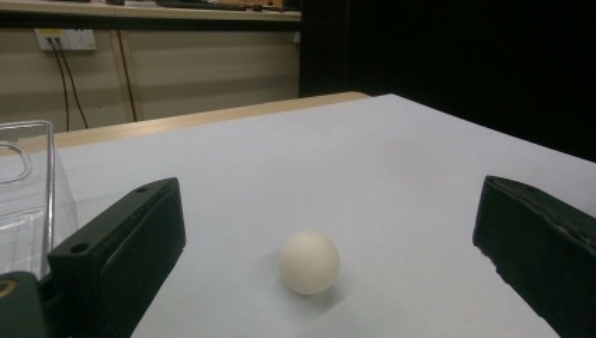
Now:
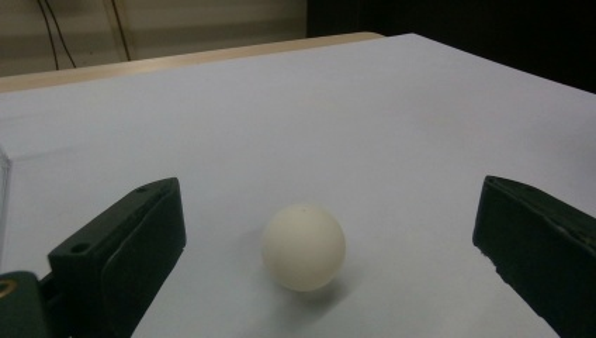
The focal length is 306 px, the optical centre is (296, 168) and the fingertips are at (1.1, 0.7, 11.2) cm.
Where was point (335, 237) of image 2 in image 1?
[331, 252]
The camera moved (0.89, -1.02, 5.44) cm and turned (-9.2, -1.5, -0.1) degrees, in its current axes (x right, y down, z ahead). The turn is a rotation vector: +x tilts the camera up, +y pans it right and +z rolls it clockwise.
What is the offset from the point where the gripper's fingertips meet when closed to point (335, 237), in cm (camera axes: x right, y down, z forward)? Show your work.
In image 1: (331, 252)
Lens distortion: small
With the camera's turn undone = (331, 252) rotated by (9.2, 1.5, 0.1) degrees = (338, 201)
Parallax in y = 201 - 237 = -36 px
Pixels from centre = 201 - 168 = 33 px
Depth = (focal length * move down - pixels from centre * move ahead) / parallax = (306 * (-1.02) - 33 * 5.44) / (-36) = (-312.12 - 179.52) / (-36) = -491.64 / (-36) = 13.7 cm
Right of the camera = (x - centre x) * depth / focal length = (335 - 296) * 13.7 / 306 = 1.7 cm
Down from the camera = (y - centre y) * depth / focal length = (237 - 168) * 13.7 / 306 = 3.1 cm
From the fingertips = (right, down, depth) - fingertips = (1.7, 3.1, 13.7) - (1.1, 0.7, 11.2) = (0.6, 2.4, 2.5) cm
Between the fingers? no
